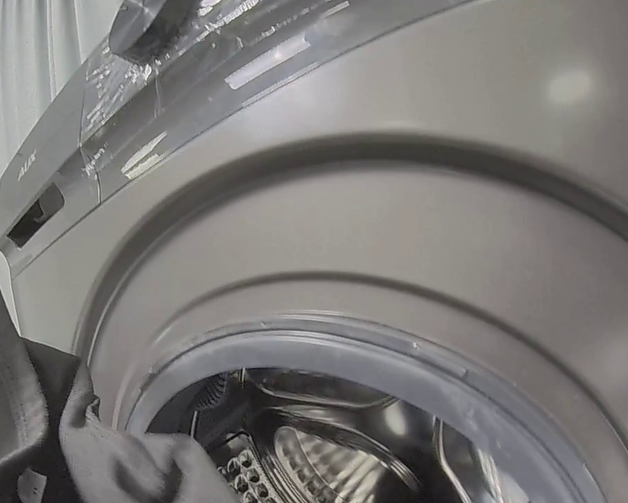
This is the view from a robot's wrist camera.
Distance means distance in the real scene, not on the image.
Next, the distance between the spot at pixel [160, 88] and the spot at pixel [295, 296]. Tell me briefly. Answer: Just about 4.9 inches.
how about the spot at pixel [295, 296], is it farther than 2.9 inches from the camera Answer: Yep
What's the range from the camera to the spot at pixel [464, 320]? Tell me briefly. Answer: Roughly 5.0 inches.
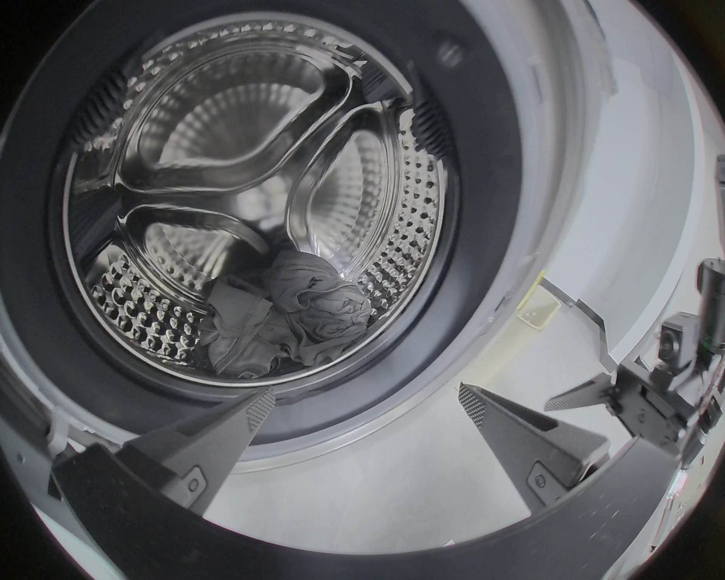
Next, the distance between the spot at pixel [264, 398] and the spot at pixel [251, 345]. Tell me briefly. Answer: Just about 5.7 inches.
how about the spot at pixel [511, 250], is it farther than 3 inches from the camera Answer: Yep
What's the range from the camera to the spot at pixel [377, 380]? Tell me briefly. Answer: Roughly 8.2 inches.
